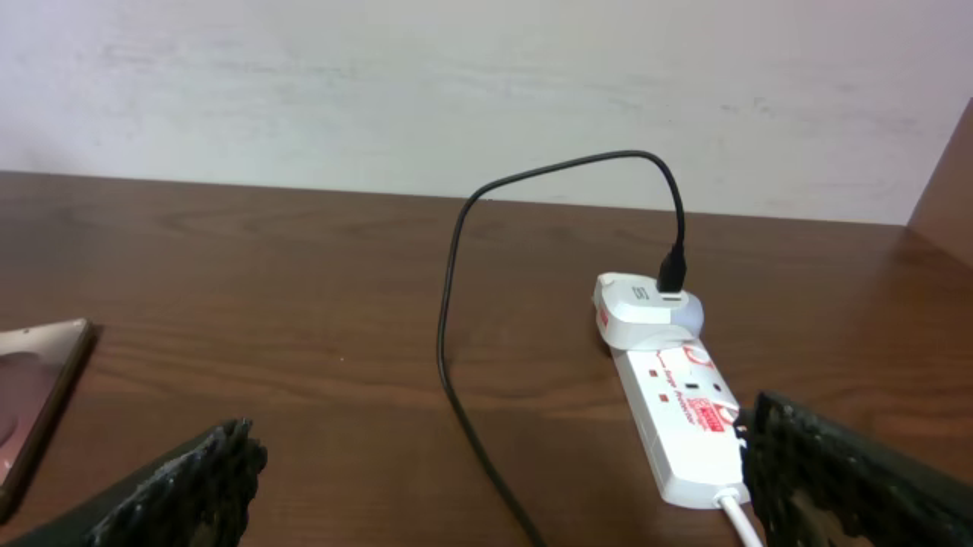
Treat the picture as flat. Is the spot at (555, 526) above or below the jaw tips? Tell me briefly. In the picture, the spot at (555, 526) is below the jaw tips.
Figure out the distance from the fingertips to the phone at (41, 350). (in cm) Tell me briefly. About 37.8 cm straight-line.
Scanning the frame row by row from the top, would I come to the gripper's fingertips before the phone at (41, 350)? No.
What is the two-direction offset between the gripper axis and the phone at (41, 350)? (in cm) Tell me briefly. Move the gripper 29.8 cm left and 11.4 cm down.
